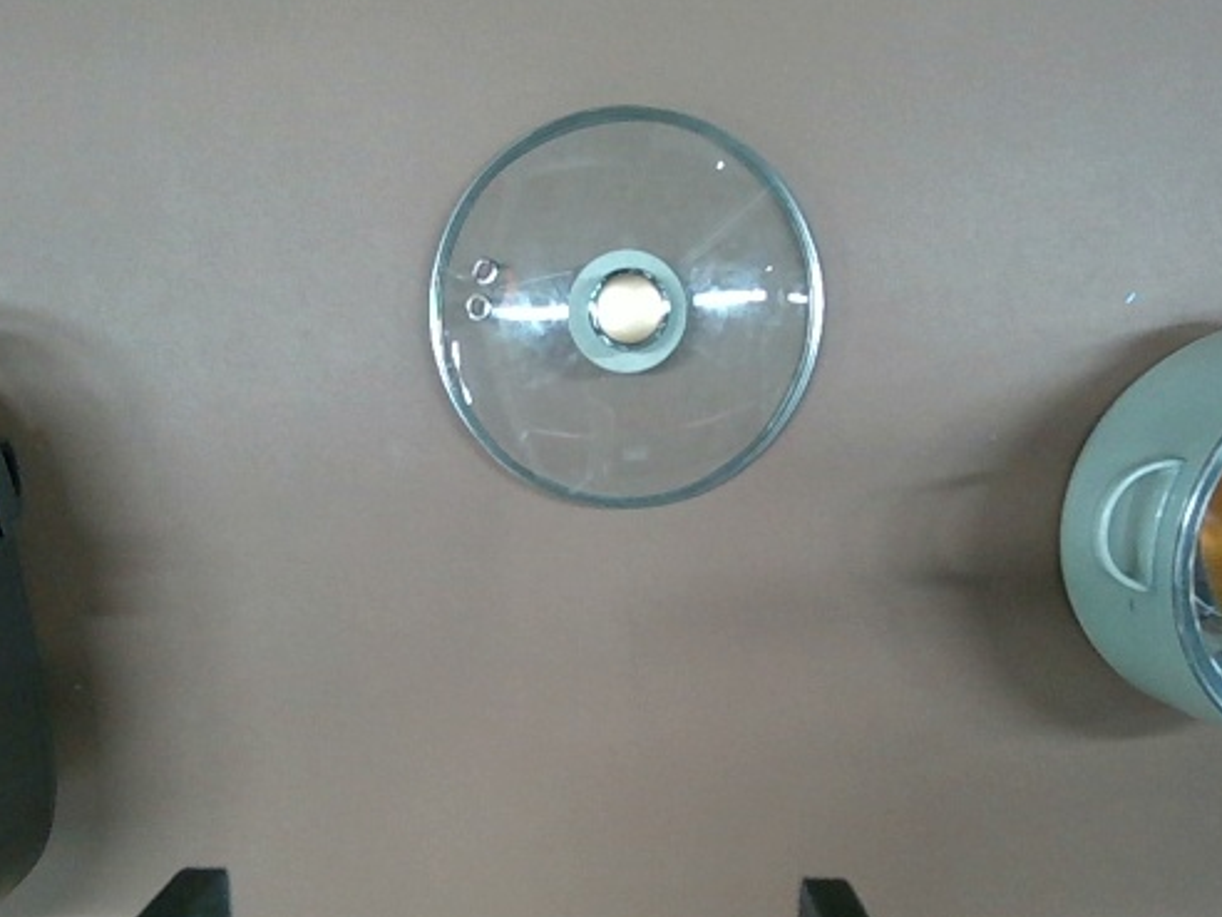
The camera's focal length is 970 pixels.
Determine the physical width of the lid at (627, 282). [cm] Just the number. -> 24.1
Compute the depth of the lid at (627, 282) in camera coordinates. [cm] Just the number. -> 56.1
